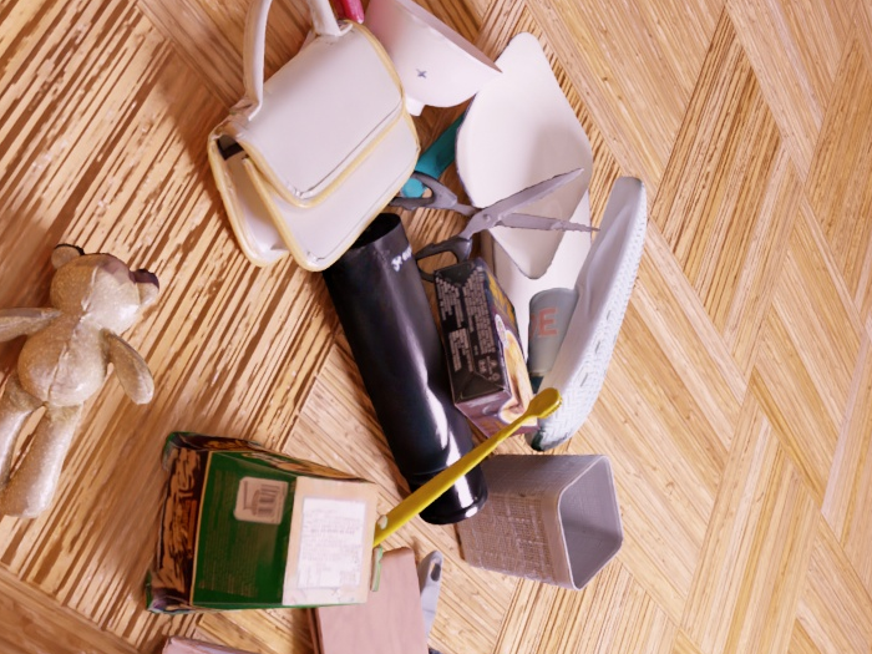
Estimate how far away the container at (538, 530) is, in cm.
96.2
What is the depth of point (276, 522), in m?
0.679
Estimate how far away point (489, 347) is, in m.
0.872
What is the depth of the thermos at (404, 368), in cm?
87.7
